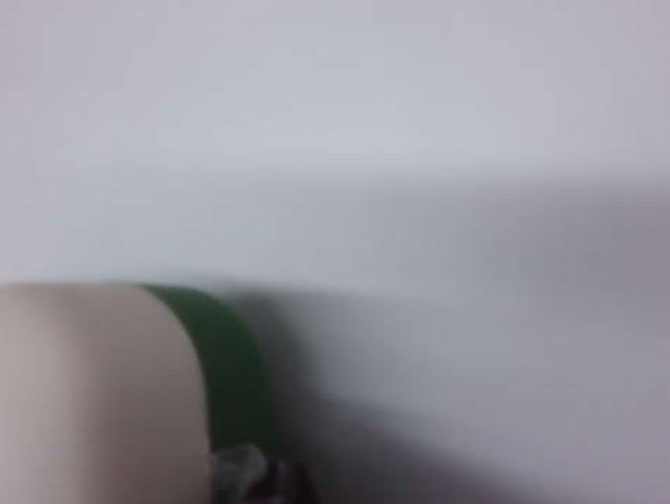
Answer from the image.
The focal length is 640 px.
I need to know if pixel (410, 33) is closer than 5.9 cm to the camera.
no
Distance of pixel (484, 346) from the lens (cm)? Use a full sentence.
Pixel (484, 346) is at a depth of 12.5 cm.
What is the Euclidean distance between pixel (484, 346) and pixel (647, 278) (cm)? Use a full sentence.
The segment joining pixel (484, 346) and pixel (647, 278) has a length of 3.2 cm.
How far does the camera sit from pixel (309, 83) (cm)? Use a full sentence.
From the look of it, pixel (309, 83) is 14.6 cm from the camera.
